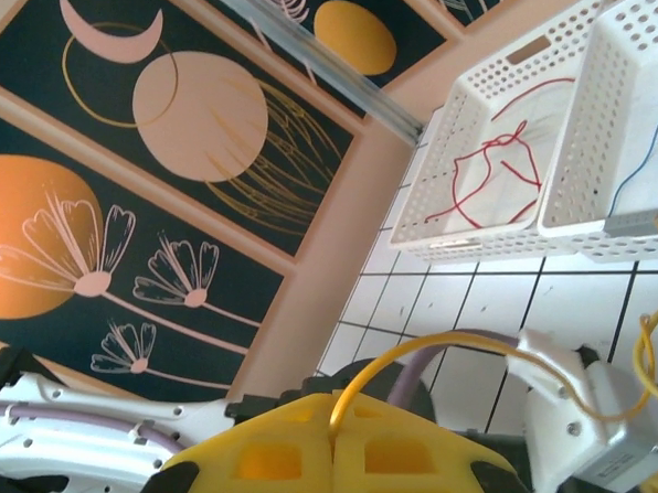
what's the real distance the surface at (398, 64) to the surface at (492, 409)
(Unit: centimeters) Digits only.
68.1
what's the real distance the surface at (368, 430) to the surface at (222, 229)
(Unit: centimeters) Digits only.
78.1
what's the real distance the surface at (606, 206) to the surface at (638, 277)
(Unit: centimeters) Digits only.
9.0
